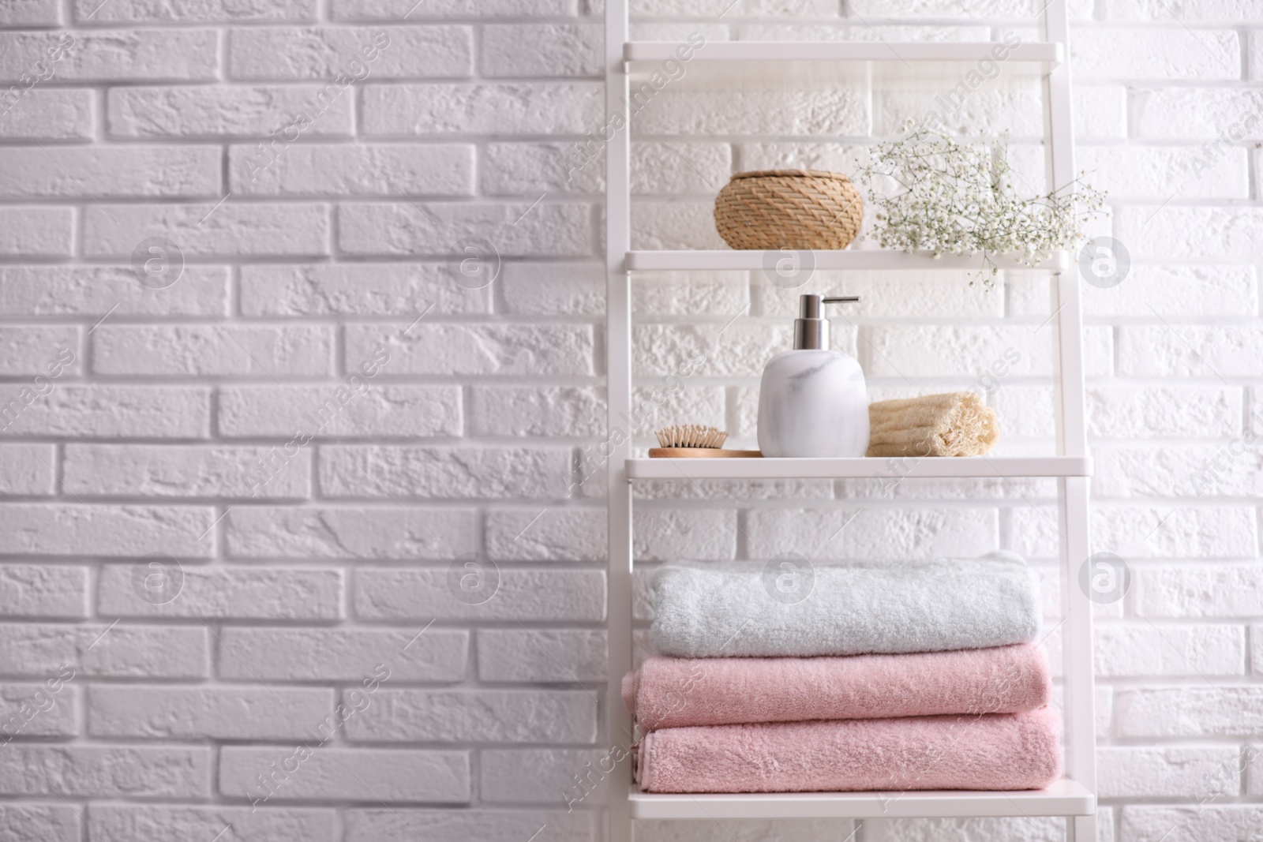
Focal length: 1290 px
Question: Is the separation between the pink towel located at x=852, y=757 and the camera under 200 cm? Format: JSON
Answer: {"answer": true}

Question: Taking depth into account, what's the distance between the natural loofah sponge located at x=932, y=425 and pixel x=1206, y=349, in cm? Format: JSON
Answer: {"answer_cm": 44.8}

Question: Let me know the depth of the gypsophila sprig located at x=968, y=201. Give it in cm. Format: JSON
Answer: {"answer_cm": 146.4}

